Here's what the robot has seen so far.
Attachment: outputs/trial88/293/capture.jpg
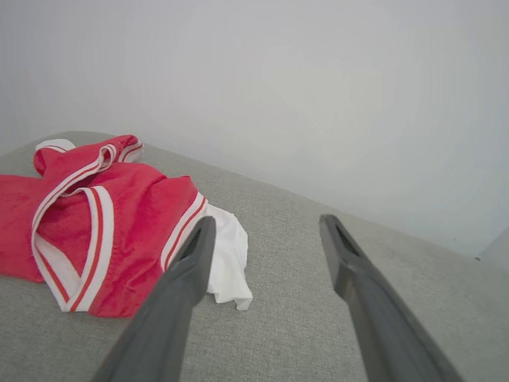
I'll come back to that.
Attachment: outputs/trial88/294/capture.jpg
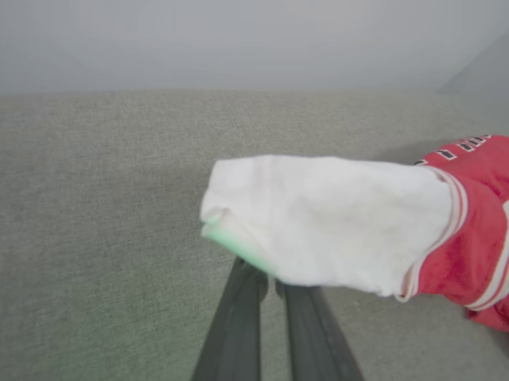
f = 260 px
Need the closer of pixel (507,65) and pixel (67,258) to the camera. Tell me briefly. That's pixel (67,258).
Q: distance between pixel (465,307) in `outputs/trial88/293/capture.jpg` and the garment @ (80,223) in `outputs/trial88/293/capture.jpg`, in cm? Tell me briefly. About 46.6 cm.
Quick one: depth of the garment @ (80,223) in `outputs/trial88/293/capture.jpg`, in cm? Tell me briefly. It's roughly 22.1 cm from the lens.
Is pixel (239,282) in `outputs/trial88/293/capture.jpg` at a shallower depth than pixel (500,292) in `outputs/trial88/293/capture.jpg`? Yes
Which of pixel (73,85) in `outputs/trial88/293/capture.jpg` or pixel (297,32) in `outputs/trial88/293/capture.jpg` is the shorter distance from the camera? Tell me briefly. Pixel (297,32) in `outputs/trial88/293/capture.jpg` is the nearer one.
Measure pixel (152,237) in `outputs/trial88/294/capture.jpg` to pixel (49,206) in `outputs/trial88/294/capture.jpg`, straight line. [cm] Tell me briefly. Estimated: 7.4 cm.
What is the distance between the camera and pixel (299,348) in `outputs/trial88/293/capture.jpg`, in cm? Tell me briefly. It's about 23.0 cm away.
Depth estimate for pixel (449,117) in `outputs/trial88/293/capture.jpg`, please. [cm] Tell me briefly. 50.1 cm, roughly.
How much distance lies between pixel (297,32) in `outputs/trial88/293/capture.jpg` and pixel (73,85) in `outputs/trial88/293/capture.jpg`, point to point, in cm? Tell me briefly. About 46.3 cm.
